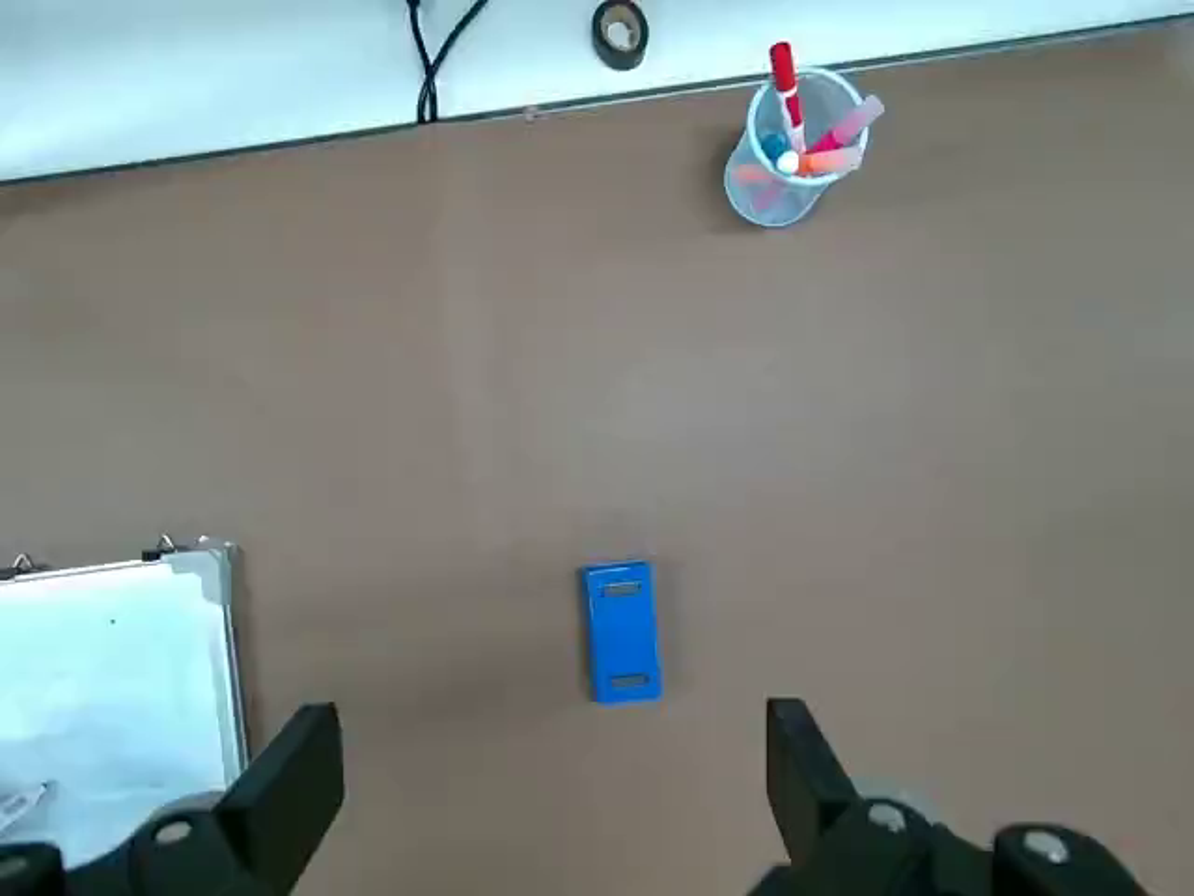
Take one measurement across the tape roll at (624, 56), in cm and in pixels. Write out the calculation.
Actual size ≈ 4.8 cm
Opposite edges: (592, 35), (648, 35)
Apparent size = 648 - 592 = 56 px
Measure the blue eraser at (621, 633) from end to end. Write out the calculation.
Actual size ≈ 11.0 cm
Opposite edges: (614, 563), (628, 701)
Apparent size = √((628 - 614)² + (701 - 563)²) = 139 px
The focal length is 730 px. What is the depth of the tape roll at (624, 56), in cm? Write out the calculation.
Depth = focal length · actual size / apparent size = 730 · 4.8 / 56 = 62.6 cm
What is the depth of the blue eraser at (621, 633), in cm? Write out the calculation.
Depth = focal length · actual size / apparent size = 730 · 11.0 / 139 = 57.8 cm
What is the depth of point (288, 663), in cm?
59.6
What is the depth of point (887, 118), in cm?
62.5
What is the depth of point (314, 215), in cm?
61.4
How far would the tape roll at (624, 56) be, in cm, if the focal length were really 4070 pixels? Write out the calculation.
Depth = focal length · actual size / apparent size = 4070 · 4.8 / 56 = 348.9 cm
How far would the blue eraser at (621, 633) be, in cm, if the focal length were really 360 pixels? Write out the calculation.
Depth = focal length · actual size / apparent size = 360 · 11.0 / 139 = 28.5 cm
